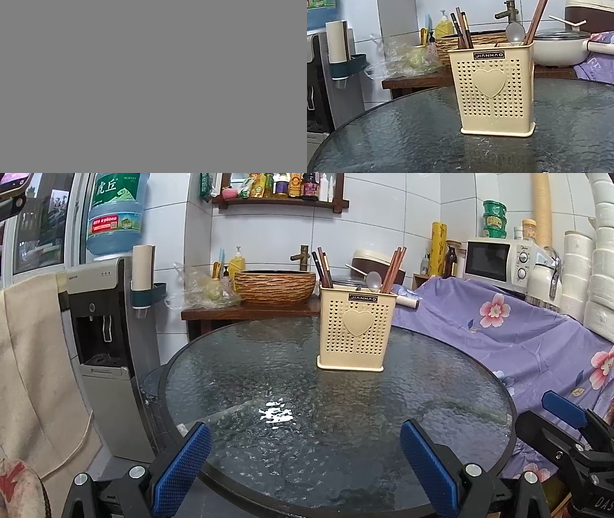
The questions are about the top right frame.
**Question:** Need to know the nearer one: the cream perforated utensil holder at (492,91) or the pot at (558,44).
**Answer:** cream perforated utensil holder

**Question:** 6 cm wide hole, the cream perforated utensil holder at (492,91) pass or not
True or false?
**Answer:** false

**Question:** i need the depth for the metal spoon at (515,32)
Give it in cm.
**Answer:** 45.3

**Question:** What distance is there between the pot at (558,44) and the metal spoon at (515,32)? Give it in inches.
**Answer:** 20.3

